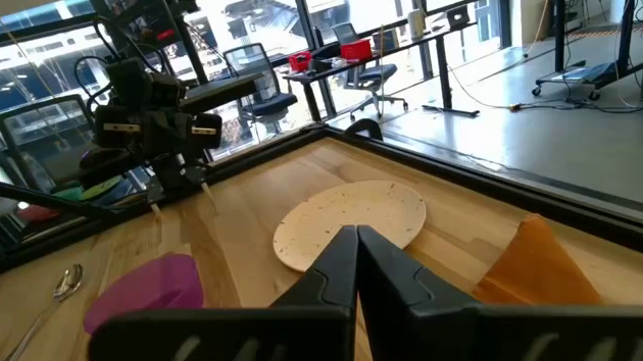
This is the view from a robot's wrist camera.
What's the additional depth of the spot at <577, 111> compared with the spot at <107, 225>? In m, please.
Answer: 2.15 m.
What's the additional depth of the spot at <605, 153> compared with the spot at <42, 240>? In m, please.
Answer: 1.44 m.
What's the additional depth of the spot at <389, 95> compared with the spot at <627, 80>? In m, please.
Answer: 1.20 m.
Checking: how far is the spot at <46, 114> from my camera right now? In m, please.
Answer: 2.17 m.
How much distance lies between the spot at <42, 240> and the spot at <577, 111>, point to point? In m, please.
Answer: 3.66 m.
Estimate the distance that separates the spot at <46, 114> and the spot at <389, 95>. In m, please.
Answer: 3.58 m.
